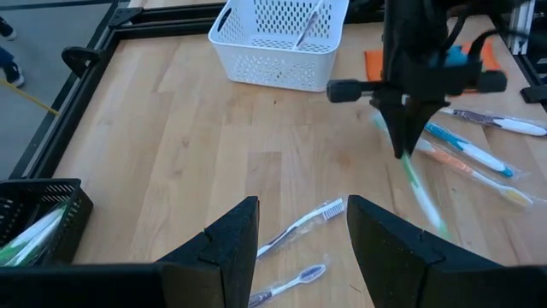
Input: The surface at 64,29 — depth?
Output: About 216.0 cm.
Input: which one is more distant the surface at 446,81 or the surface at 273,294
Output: The surface at 273,294.
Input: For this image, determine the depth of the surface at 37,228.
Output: About 32.9 cm.
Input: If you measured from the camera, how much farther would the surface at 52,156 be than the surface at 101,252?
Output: About 7.2 cm.
